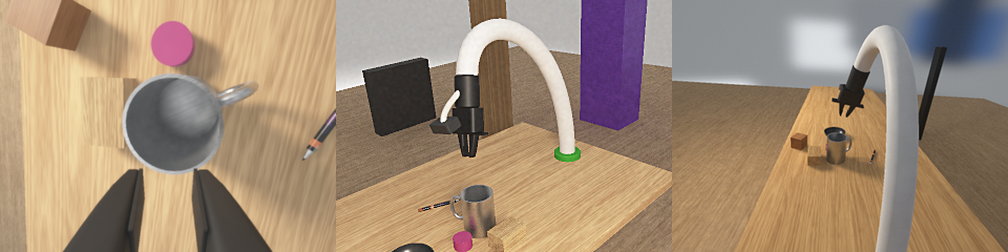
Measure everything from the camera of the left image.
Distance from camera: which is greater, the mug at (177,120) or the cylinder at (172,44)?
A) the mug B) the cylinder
A
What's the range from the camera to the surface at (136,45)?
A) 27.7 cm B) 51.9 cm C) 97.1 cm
A
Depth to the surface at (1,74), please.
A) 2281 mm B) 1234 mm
B
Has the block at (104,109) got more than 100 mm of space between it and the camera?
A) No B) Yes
B
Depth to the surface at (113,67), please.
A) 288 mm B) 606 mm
A
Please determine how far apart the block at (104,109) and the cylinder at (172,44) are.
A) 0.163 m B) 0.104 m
B
